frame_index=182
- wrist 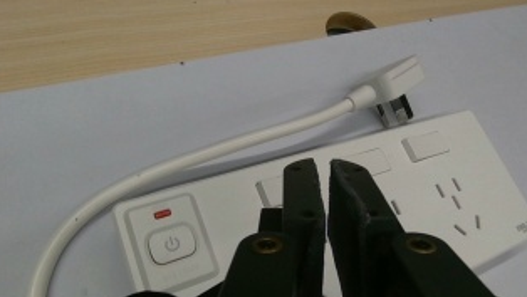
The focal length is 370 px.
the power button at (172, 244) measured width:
2 cm
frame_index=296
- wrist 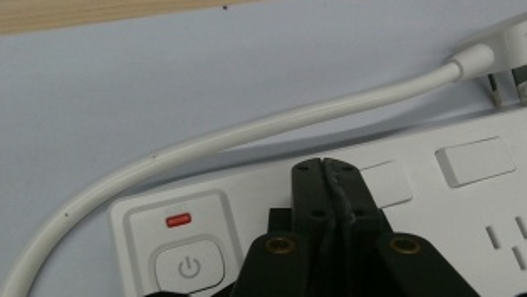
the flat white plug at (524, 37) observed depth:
14 cm
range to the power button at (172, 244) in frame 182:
15 cm
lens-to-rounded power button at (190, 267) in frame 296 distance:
10 cm
